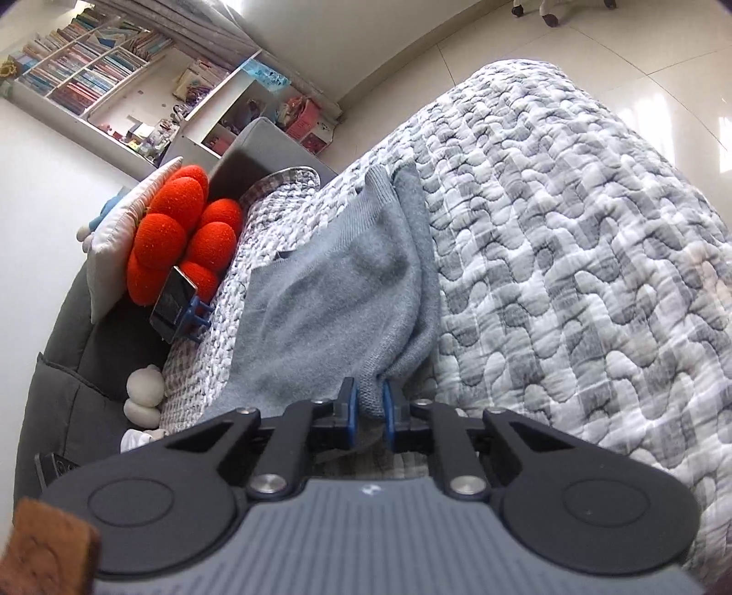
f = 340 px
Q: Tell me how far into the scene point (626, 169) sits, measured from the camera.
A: It's roughly 15.8 cm from the lens.
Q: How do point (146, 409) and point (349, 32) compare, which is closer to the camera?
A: Point (146, 409), it seems.
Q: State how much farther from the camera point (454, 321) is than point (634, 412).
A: 10.1 cm farther.
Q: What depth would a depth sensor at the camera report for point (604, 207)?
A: Close to 16.2 cm.
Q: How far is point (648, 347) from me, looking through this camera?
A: Roughly 11.9 cm from the viewpoint.
